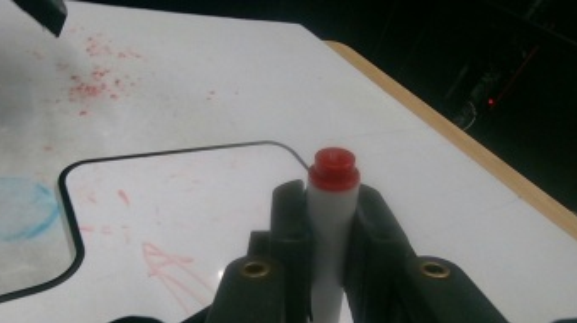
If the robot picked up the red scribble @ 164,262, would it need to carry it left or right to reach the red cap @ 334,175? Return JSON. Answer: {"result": "right"}
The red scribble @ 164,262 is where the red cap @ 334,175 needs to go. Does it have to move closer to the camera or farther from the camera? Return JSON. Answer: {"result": "farther"}
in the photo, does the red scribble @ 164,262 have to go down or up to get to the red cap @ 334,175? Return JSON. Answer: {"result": "up"}
